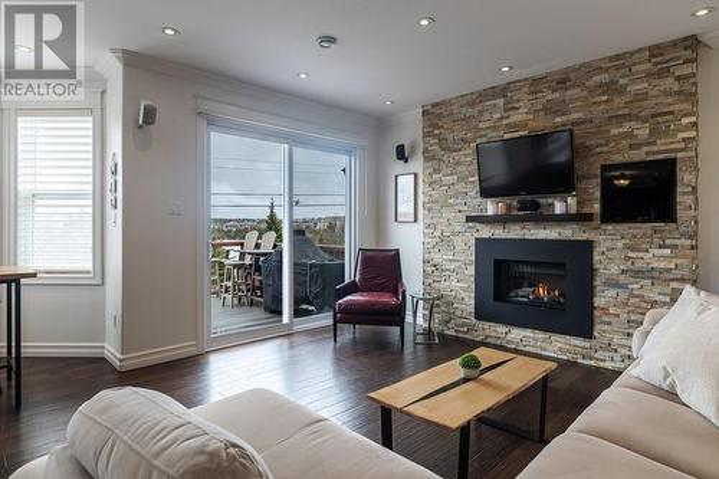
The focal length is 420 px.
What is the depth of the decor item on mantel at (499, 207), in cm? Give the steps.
Edge pixels: (486, 206), (508, 207)
True size ≈ 22.2 cm
Size in pixels = √((508 − 486)² + (207 − 206)²) = 22 px
Distance = focal length × true size / size in pixels = 420 × 22.2 / 22 = 423.8 cm
